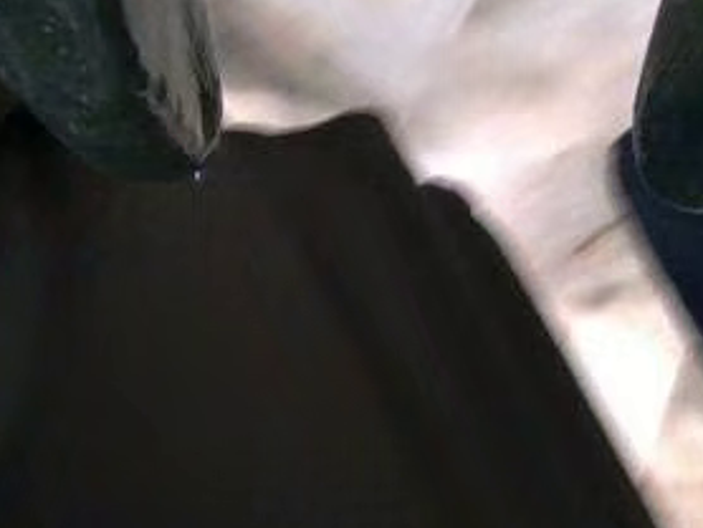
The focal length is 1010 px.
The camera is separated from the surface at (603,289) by 89 centimeters.
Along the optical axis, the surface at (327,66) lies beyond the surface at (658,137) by 66 centimeters.
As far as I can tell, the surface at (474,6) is 74 centimeters from the camera.
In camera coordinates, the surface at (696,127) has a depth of 8 centimeters.
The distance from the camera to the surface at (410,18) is 74 centimeters.
